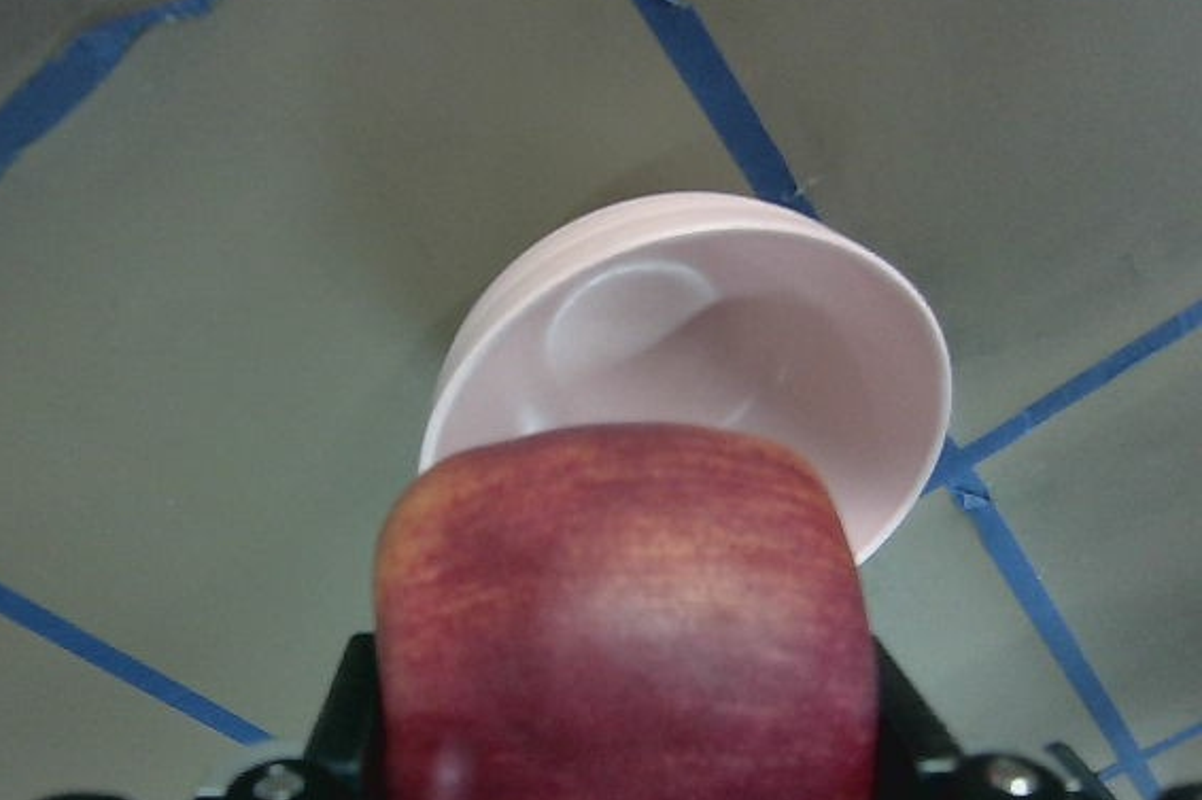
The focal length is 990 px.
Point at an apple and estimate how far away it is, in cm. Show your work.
Location: (623, 639)
Edges: (383, 686), (876, 686)
Size in pixels = 876 - 383 = 493 px
Physical size ≈ 5.9 cm
Distance = focal length × physical size / size in pixels = 990 × 5.9 / 493 = 11.8 cm
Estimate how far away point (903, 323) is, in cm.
21.8
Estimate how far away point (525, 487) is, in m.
0.12
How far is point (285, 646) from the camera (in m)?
0.31
